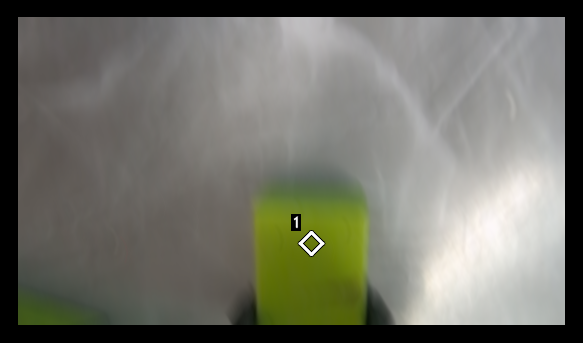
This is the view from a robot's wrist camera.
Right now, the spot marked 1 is 30 millimeters from the gripper tips.
